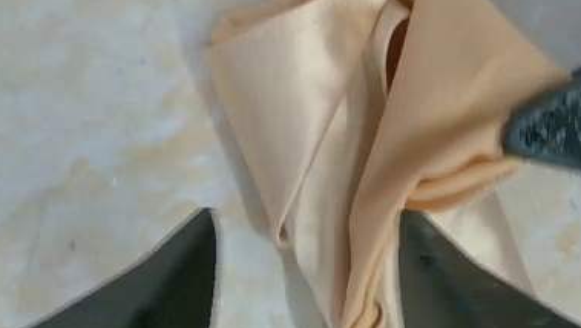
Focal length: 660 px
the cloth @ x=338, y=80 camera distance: 220 mm.
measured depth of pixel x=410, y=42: 211 mm.
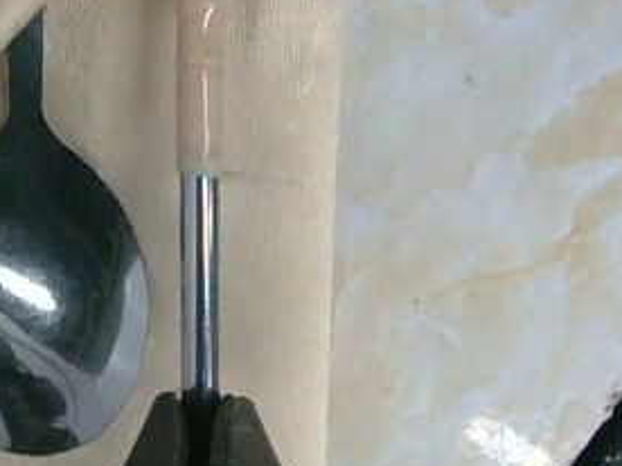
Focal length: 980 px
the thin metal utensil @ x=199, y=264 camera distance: 149 mm.
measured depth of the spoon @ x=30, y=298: 146 mm.
